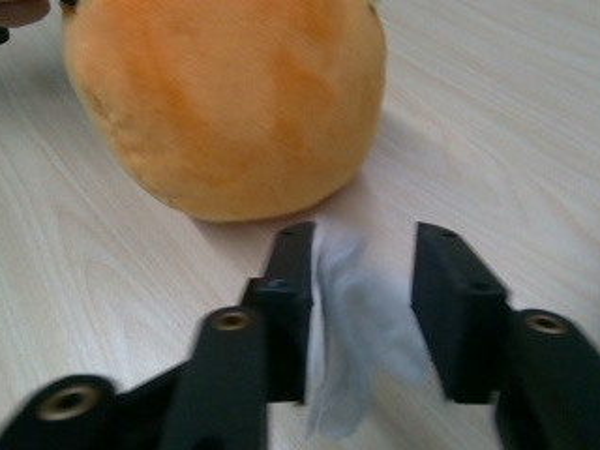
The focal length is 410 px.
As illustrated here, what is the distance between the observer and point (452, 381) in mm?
76

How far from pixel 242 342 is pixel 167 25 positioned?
0.356ft

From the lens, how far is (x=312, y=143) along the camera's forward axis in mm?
149

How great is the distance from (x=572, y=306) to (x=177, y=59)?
177mm

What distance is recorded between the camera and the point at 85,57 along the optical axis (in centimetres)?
13.5

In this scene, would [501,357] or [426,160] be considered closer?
[501,357]

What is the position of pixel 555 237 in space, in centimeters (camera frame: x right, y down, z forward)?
(11.7, 0.6, 17.9)

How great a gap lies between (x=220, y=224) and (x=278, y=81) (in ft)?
0.310

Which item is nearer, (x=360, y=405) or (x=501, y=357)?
(x=501, y=357)

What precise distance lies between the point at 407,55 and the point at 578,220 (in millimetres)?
150

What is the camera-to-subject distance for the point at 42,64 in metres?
0.308

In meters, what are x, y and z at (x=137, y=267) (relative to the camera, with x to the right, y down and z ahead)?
(-0.077, 0.020, 0.199)

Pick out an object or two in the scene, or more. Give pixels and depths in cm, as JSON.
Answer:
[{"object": "toy", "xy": [227, 104], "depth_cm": 13.6}, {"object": "wipe", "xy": [353, 317], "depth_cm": 16.9}]

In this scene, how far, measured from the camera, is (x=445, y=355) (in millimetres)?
80

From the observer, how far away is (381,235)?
0.191 metres

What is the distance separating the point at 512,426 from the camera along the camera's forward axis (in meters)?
0.063

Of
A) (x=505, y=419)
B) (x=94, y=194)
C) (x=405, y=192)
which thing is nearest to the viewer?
(x=505, y=419)

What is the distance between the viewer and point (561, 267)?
17.1 centimetres
